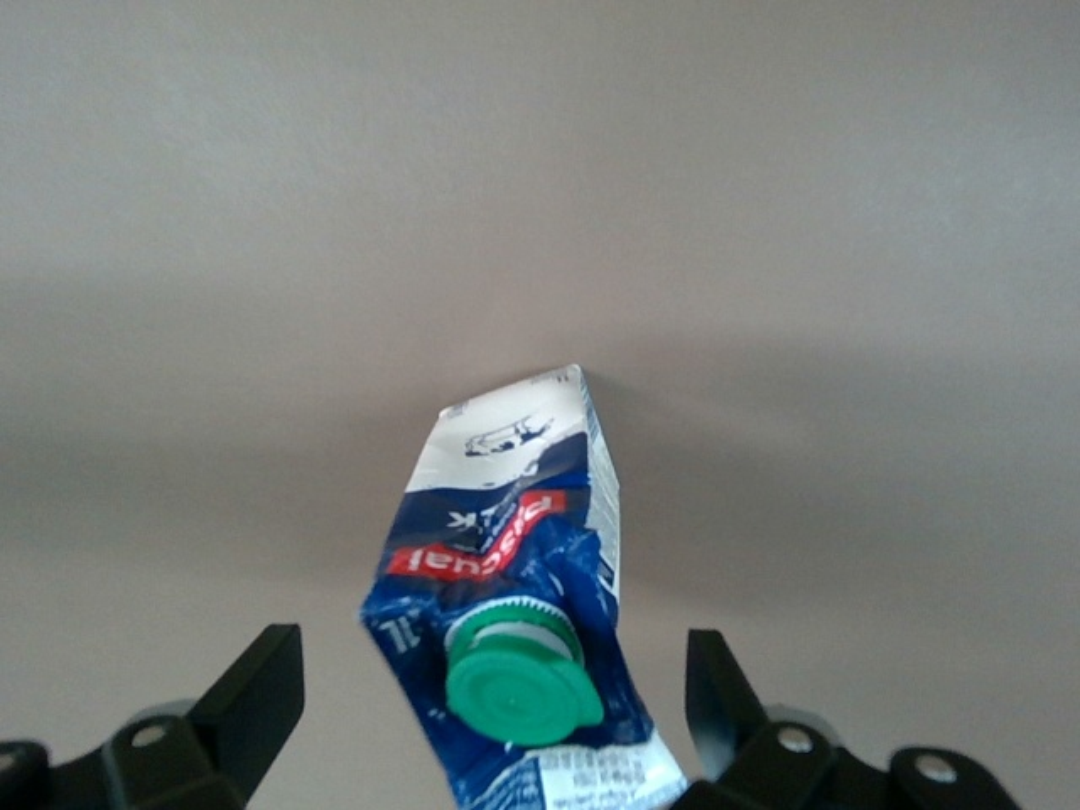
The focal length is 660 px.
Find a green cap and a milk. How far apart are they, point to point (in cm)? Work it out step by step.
Green cap: at (515, 685), depth ≈ 13.8 cm
Milk: at (515, 507), depth ≈ 18.2 cm
Offset in the image plane ≈ 3.1 cm
Depth offset = 18.2 − 13.8 = 4.4 cm
Total distance = √(offset in the image plane² + depth offset²) = √(3.1² + 4.4²) = 5.4 cm
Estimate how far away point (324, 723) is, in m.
0.38
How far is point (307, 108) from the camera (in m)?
0.29
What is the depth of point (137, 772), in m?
0.10
